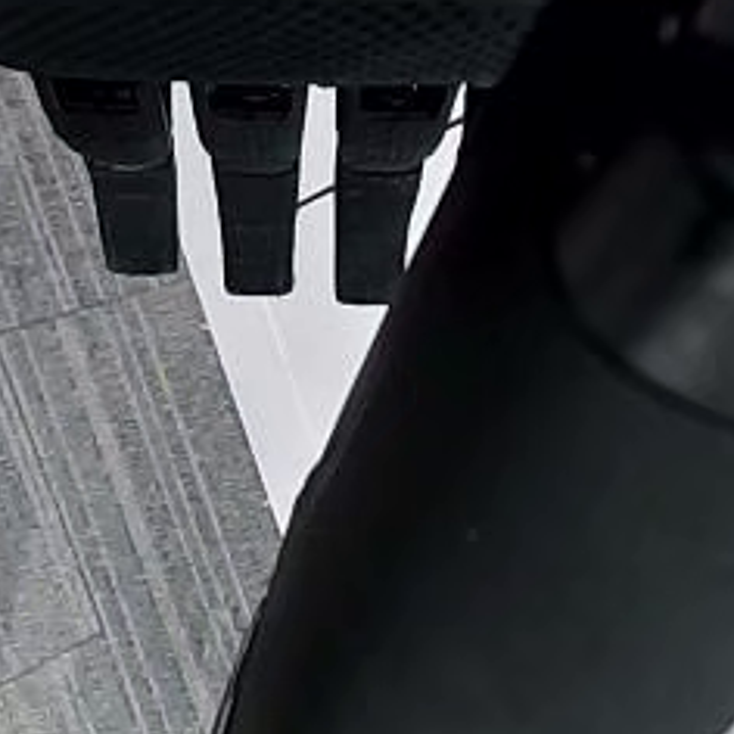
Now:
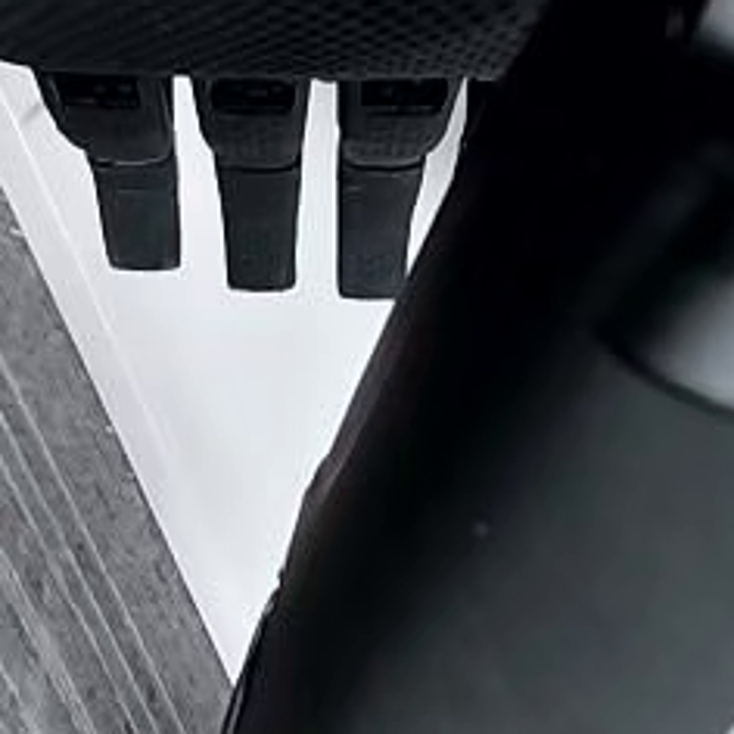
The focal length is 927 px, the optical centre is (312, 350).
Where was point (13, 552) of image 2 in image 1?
[182, 609]
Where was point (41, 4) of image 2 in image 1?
on the gripper
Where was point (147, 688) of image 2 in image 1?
out of view
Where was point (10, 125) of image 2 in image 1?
hidden
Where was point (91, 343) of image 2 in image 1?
[269, 422]
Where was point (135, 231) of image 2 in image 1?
on the gripper
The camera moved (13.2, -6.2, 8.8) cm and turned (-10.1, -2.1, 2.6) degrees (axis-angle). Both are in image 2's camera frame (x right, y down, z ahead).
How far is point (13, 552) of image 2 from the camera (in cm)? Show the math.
In image 1: (182, 609)
Lens distortion: small
With the camera's turn undone = (182, 609) rotated by (10.1, 2.1, -2.6) degrees = (228, 443)
Parallax in x = 228 − 13 = 215 px
Pixels from centre = 228 − 312 = -84 px
Depth = (focal length × move right − pixels from centre × move ahead) / parallax = (927 × 13.2 − (-84) × 8.8) / 215 = (12236.4 − (-739.2)) / 215 = 12975.6 / 215 = 60.4 cm
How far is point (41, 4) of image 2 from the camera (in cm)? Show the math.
In image 1: it moves with the camera, so can't triangulate
Depth by eye ≈ 6.9 cm
